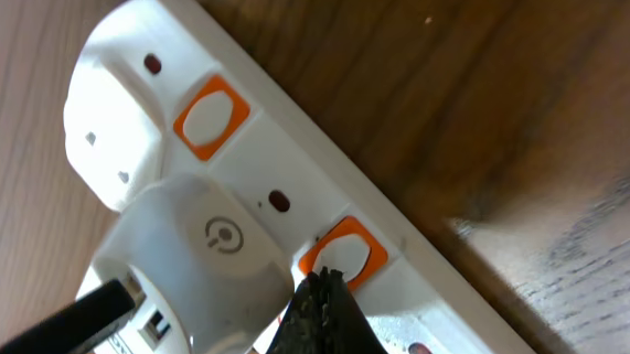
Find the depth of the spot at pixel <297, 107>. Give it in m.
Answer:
0.111 m
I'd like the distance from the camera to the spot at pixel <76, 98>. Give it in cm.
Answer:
11.9 cm
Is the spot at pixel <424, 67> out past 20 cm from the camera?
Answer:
no
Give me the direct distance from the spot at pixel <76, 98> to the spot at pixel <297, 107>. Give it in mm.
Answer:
76 mm
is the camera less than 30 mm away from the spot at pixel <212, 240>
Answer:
no
